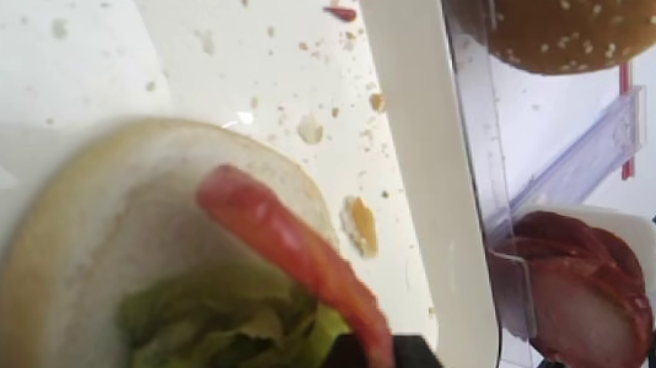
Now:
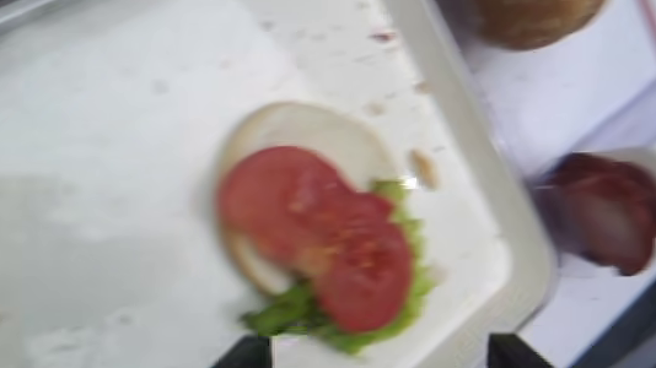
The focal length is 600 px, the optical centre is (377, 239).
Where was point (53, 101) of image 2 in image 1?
out of view
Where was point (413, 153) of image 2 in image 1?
[352, 204]
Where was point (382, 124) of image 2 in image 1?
[319, 157]
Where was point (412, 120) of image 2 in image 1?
[361, 151]
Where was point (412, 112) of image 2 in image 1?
[363, 138]
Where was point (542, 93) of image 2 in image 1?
[510, 119]
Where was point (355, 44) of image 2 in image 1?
[298, 20]
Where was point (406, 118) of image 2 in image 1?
[353, 147]
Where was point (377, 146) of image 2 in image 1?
[319, 203]
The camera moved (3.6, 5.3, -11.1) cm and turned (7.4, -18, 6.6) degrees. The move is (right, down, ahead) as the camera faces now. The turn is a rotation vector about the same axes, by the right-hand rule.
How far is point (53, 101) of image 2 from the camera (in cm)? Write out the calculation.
Same point in image 1: out of view, so can't triangulate
Depth by eye ≈ 22.1 cm
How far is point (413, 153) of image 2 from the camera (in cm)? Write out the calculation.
Same point in image 1: (352, 204)
Lens distortion: small
Without the rotation = (352, 204) rotated by (-7.4, 18, -6.6) degrees = (545, 274)
Disparity in x = 545 − 413 = 132 px
Pixels from centre = 545 − 377 = 168 px
Depth = (focal length × move right − pixels from centre × move ahead) ÷ disparity = (600 × 3.6 − 168 × (-11.1)) ÷ 132 = (2160 − (-1864.8)) ÷ 132 = 4024.8 ÷ 132 = 30.5 cm
